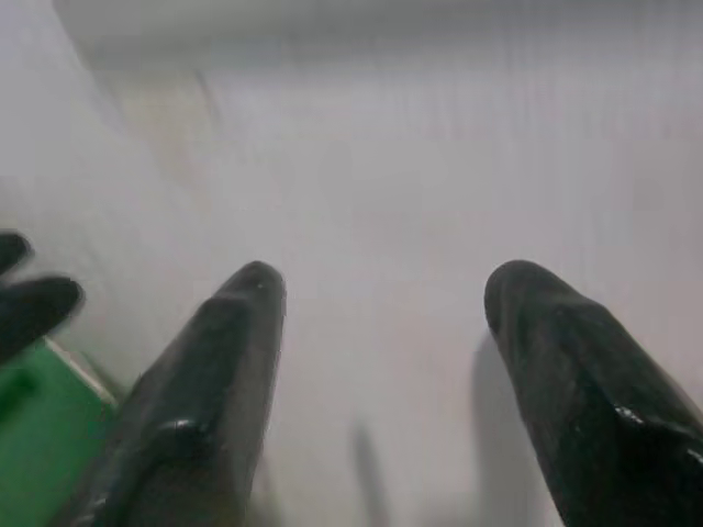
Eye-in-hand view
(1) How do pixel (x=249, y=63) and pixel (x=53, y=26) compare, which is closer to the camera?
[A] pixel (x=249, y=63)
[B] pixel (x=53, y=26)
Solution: A
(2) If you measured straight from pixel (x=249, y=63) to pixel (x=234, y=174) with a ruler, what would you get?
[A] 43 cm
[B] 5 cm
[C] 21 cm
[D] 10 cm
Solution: B
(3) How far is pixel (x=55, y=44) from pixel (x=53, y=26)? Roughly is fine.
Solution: 1 cm
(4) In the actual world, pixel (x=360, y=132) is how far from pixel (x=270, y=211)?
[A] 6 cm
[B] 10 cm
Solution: A
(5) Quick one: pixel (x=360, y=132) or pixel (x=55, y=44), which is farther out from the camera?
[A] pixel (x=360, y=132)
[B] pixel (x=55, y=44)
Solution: B
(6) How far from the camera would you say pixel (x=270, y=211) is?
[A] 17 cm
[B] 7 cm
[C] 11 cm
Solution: A
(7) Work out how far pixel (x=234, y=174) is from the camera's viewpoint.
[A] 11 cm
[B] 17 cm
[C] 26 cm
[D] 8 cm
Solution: B
